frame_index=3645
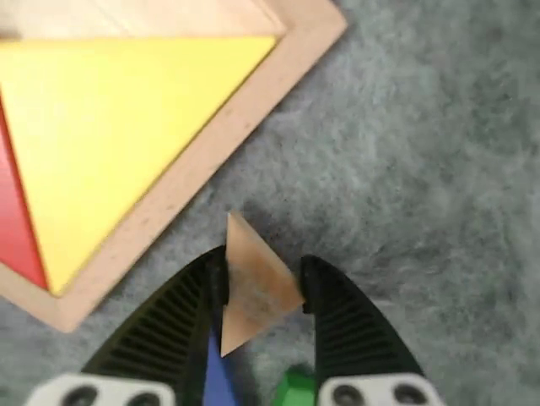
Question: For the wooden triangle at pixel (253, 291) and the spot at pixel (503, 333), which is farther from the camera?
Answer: The spot at pixel (503, 333).

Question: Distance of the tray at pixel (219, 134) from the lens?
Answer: Approximately 12.2 cm.

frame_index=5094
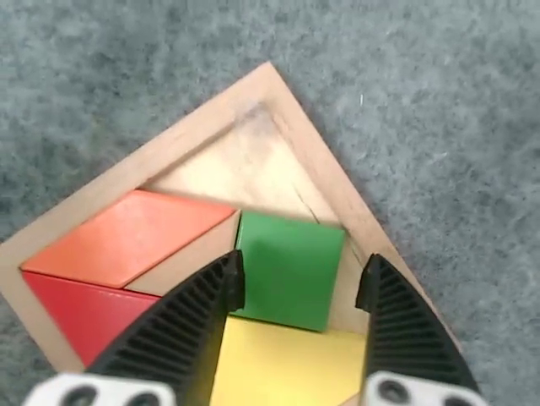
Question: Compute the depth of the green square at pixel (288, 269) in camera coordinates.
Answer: Approximately 14.6 cm.

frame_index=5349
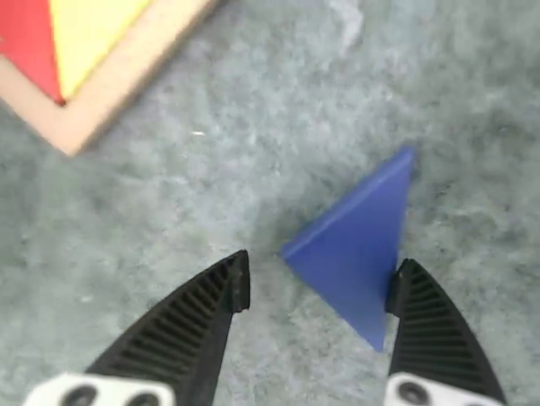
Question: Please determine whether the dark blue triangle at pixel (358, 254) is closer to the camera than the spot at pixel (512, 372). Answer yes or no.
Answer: Yes.

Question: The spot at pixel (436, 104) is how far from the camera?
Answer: Approximately 12.1 cm.

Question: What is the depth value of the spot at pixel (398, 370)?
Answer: Approximately 8.1 cm.

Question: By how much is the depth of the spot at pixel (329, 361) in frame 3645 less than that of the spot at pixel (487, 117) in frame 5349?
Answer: 3.7 cm.

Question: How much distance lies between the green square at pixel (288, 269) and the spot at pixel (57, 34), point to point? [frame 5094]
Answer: Approximately 13.2 cm.

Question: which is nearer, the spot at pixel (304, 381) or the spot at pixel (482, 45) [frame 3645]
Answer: The spot at pixel (482, 45).

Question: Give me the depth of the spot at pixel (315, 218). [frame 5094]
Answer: Approximately 15.4 cm.

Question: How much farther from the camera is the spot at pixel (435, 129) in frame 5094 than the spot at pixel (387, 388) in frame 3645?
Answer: 8.2 cm.

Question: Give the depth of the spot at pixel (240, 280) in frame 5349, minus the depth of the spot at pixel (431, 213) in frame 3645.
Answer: -2.5 cm.

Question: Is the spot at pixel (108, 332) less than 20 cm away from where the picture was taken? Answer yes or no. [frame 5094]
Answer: Yes.

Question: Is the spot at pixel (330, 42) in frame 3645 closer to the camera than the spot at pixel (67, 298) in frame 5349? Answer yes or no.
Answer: Yes.

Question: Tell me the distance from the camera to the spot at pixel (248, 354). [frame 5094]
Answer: Approximately 15.1 cm.

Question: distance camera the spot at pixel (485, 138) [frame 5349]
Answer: Approximately 12.4 cm.

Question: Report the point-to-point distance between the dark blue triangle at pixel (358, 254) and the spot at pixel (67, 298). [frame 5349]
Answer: Approximately 10.9 cm.

